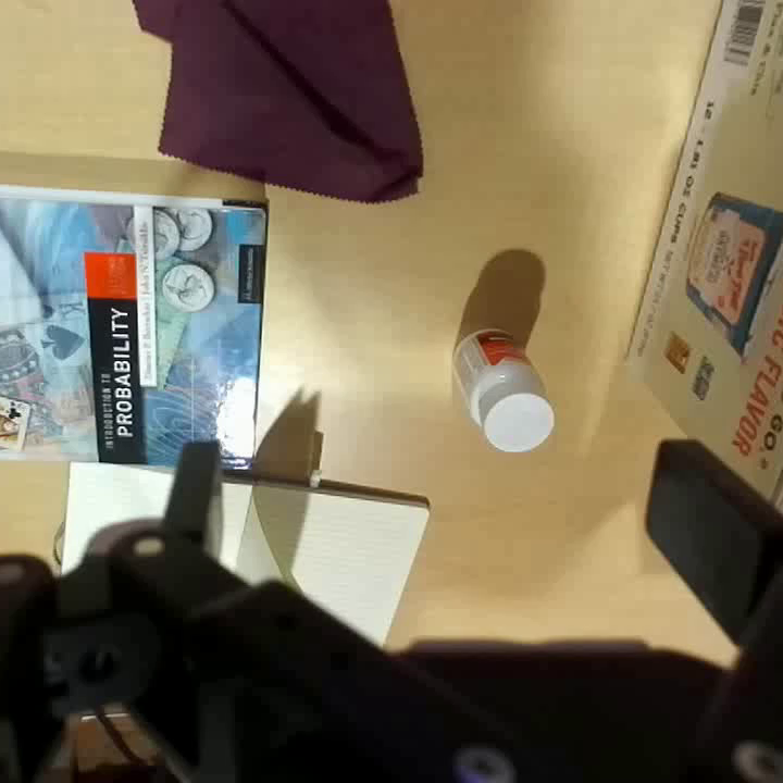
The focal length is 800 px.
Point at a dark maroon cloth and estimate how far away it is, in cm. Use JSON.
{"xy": [289, 101], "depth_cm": 48.4}
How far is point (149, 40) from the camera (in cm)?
46.8
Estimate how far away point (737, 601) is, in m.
0.131
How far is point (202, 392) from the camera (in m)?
0.552
